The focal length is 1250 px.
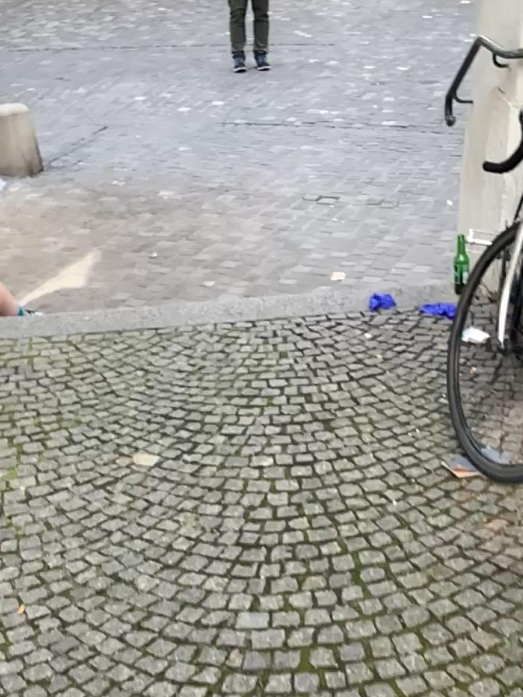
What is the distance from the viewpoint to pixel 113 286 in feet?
16.2

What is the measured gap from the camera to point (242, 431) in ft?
11.8

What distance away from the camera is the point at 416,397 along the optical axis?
3747mm

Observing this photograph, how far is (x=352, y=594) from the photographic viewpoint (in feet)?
8.96

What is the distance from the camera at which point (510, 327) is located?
3.84 metres

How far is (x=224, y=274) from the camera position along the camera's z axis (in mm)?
4973

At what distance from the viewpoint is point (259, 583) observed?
281 centimetres

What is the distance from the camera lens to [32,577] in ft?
9.52

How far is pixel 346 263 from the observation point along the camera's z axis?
5.00 metres
